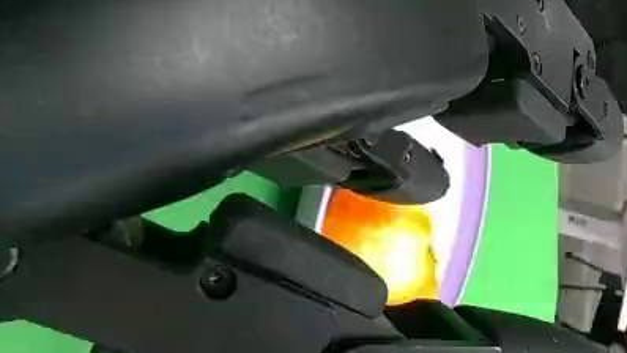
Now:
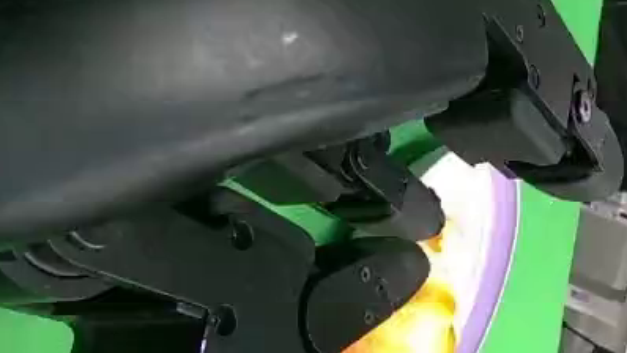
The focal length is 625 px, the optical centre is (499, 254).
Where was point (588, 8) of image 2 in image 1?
out of view
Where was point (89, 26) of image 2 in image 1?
on the gripper
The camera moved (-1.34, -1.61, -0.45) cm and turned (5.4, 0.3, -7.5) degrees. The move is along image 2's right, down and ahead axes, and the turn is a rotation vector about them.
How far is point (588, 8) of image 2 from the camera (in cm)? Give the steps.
Match in image 1: out of view, so can't triangulate
Estimated depth ≈ 47.5 cm
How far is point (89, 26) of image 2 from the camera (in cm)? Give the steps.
Match in image 1: it moves with the camera, so can't triangulate
Estimated depth ≈ 5.3 cm
